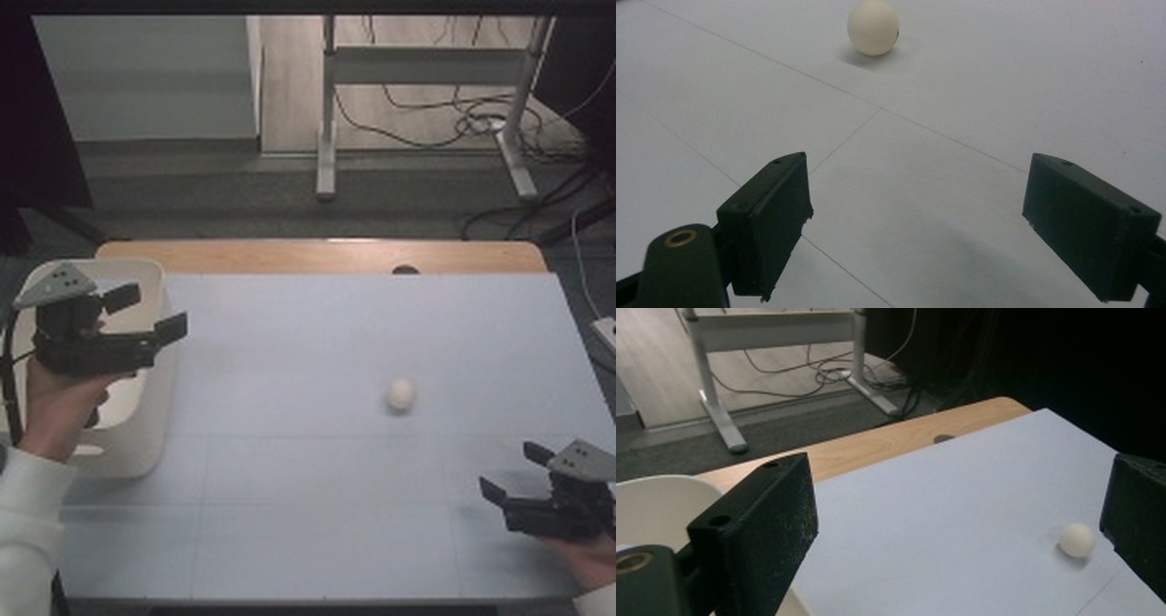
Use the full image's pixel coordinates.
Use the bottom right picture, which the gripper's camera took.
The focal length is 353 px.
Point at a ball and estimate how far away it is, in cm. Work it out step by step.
Location: (1077, 540)
Endpoints: (1070, 555), (1084, 526)
Apparent span = sqrt((1084 - 1070)^2 + (555 - 526)^2) = 32 px
Real span ≈ 3.6 cm
Depth = focal length * real span / apparent span = 353 * 3.6 / 32 = 39.7 cm
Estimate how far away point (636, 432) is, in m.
1.47
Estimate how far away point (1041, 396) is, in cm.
154.8
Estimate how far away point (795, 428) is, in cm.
170.7
